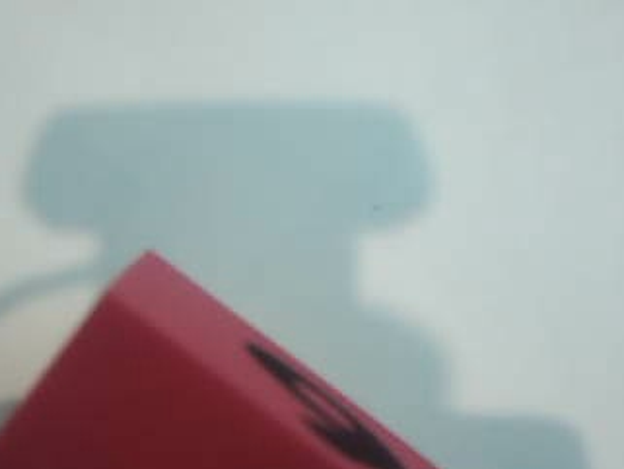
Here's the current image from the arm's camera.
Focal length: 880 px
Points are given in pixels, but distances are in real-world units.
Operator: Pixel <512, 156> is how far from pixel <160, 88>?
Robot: Estimated: 7.5 centimetres.
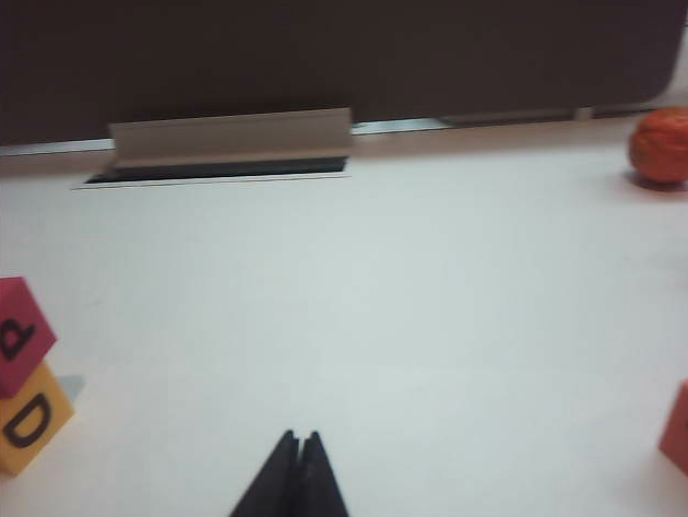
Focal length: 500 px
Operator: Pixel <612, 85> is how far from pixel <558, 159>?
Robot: Estimated: 15.5 centimetres.
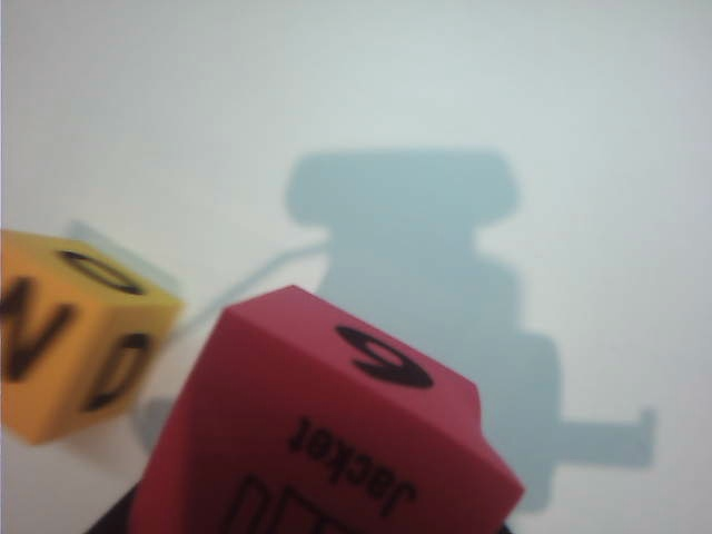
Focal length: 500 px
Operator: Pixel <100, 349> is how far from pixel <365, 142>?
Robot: Estimated: 11.5 centimetres.
